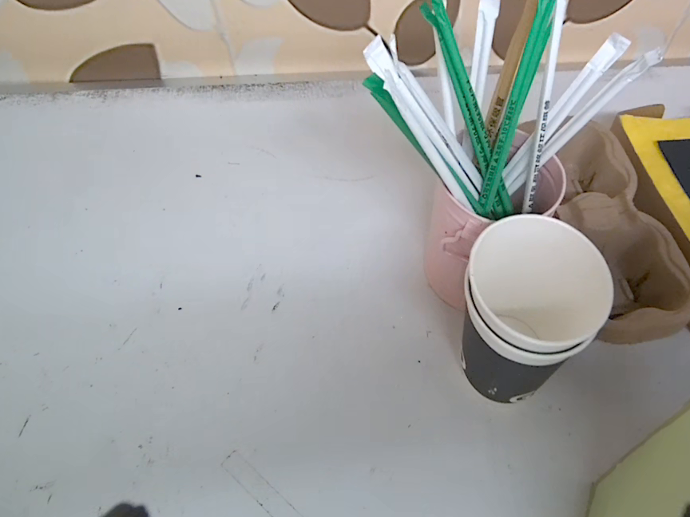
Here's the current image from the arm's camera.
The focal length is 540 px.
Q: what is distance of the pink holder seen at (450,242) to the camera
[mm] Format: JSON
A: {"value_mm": 379}
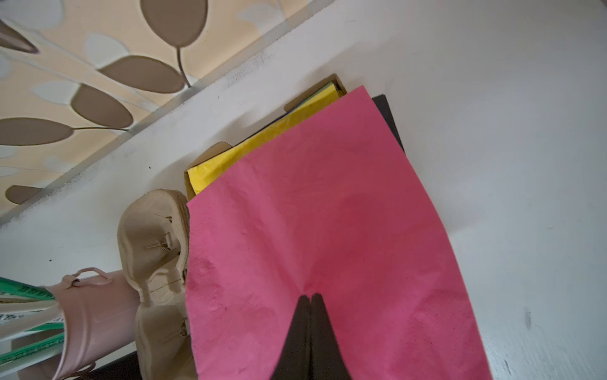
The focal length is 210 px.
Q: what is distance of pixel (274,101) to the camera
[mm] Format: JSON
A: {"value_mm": 294}
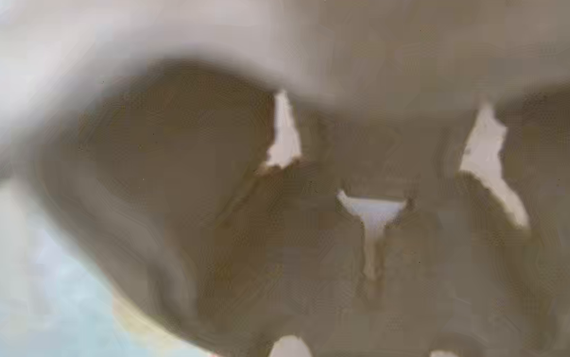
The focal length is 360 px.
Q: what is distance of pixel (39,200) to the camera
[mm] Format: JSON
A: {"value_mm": 140}
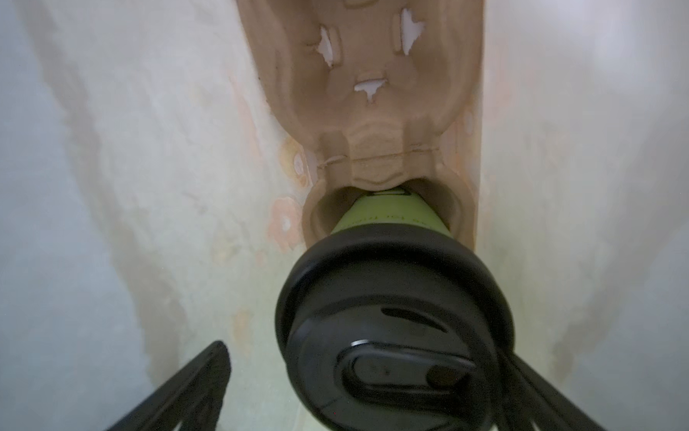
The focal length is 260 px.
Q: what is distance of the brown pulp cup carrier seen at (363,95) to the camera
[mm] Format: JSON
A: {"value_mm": 145}
